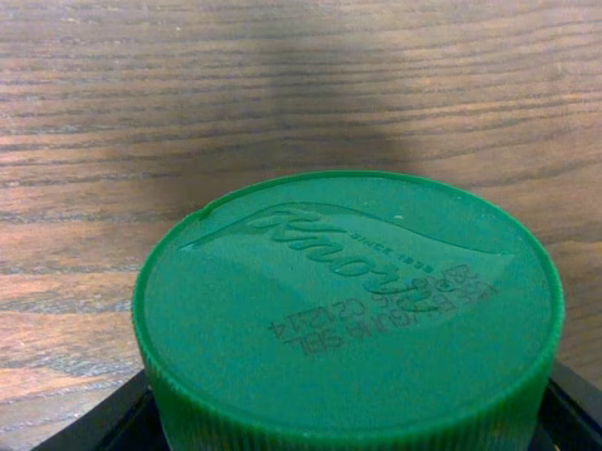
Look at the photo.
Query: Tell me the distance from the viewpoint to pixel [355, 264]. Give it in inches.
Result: Pixel [355, 264] sits about 2.6 inches away.
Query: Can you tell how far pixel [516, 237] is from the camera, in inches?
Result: The depth is 2.7 inches.
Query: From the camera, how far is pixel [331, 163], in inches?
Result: Estimated at 6.6 inches.
